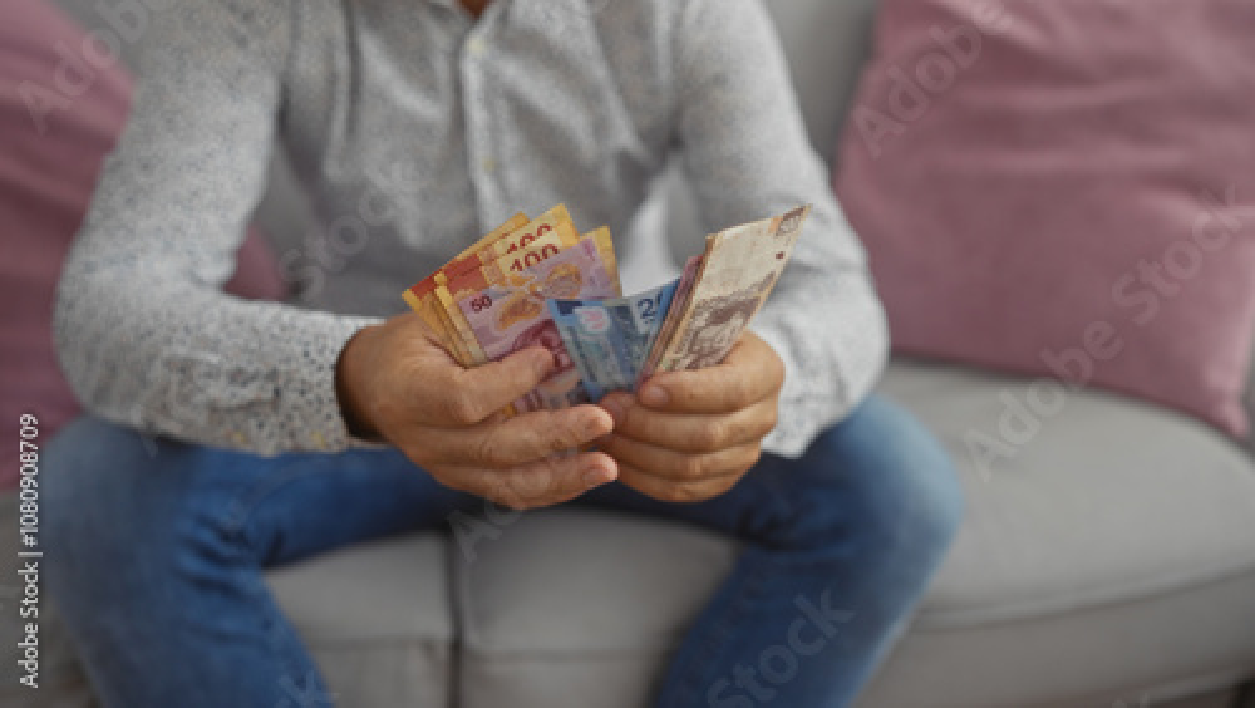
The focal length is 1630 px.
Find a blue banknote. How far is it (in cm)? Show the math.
Location: (611, 335)
Edges: (573, 360), (676, 284)
Size in the image = √((676 - 573)² + (360 - 284)²) = 128 px
True size ≈ 6.5 cm
Depth = focal length · true size / size in the image = 1630 · 6.5 / 128 = 82.8 cm
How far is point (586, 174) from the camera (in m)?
1.08
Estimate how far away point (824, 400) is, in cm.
97.1
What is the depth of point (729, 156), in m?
1.03
